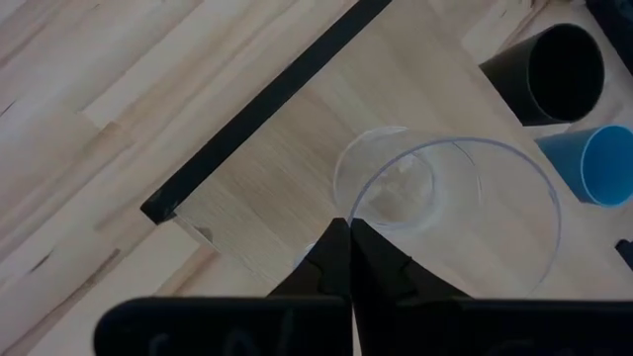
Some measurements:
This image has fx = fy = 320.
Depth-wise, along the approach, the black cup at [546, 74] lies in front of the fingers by 21 cm.
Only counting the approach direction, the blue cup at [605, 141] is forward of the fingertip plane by 22 cm.
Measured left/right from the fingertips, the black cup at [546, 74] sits 20 cm right.
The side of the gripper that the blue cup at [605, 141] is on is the right.
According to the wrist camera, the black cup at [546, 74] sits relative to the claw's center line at 5 cm up.
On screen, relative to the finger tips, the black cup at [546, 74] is higher.
